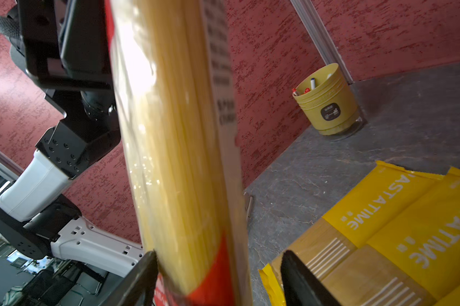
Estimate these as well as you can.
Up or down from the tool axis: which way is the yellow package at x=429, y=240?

down

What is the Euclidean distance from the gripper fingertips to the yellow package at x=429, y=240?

~11.1 inches

